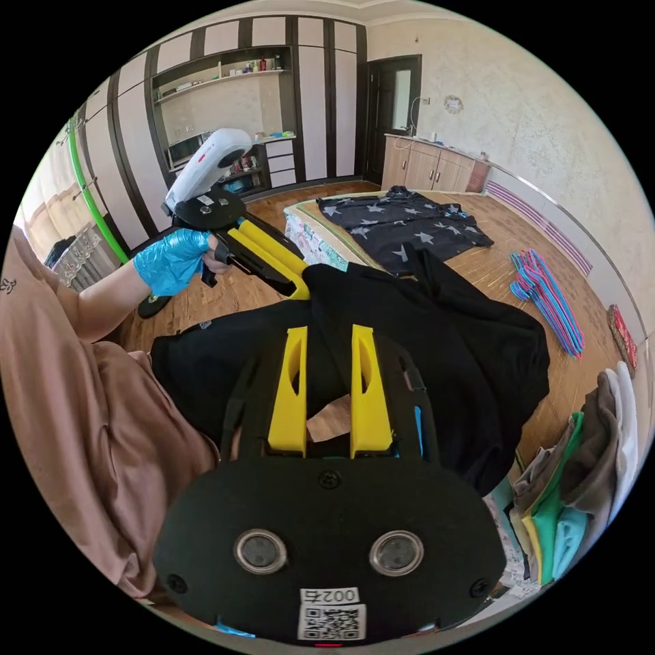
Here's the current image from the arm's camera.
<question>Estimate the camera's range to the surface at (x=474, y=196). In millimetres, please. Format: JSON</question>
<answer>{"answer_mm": 1066}</answer>
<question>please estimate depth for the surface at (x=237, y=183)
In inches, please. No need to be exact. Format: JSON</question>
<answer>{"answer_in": 79}</answer>
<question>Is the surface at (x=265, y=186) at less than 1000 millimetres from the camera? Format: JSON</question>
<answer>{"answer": false}</answer>
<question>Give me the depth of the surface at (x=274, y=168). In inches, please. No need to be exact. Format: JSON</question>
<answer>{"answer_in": 78}</answer>
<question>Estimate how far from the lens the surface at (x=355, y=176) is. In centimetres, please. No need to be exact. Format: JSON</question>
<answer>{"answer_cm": 258}</answer>
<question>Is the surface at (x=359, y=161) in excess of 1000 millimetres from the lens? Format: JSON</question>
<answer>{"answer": true}</answer>
